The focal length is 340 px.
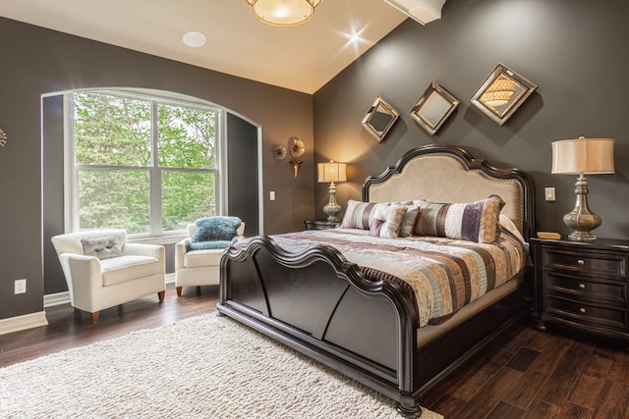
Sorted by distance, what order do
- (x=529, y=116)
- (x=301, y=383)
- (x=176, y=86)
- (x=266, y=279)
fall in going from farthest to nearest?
1. (x=176, y=86)
2. (x=529, y=116)
3. (x=266, y=279)
4. (x=301, y=383)

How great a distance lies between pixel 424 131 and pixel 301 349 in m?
2.86

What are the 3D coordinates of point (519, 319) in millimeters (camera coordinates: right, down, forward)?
(1701, 914, 2863)

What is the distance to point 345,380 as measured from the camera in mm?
2064

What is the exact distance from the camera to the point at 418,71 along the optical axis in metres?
4.04

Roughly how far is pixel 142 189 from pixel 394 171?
3.25 meters

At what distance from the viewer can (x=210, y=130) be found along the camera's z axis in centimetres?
515

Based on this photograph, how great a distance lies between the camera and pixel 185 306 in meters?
3.55

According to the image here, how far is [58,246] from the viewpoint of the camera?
3371 millimetres

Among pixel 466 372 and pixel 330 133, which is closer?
pixel 466 372

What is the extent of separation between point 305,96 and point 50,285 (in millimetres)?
4019

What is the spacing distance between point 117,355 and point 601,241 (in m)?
3.67

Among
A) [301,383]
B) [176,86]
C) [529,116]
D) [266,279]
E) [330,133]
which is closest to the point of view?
[301,383]

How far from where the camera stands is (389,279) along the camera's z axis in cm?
181

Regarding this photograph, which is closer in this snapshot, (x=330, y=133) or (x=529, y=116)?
(x=529, y=116)

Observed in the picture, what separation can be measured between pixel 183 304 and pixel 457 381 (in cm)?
271

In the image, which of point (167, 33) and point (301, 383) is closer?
point (301, 383)

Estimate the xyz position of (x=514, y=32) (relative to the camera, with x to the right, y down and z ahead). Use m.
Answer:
(1.91, -1.69, 3.29)

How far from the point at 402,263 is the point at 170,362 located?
167 cm

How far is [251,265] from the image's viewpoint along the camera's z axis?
9.34 feet

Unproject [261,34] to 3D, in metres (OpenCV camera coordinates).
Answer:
(-0.59, -1.95, 3.85)

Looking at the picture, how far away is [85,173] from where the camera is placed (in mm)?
4082

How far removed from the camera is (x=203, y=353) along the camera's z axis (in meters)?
2.44
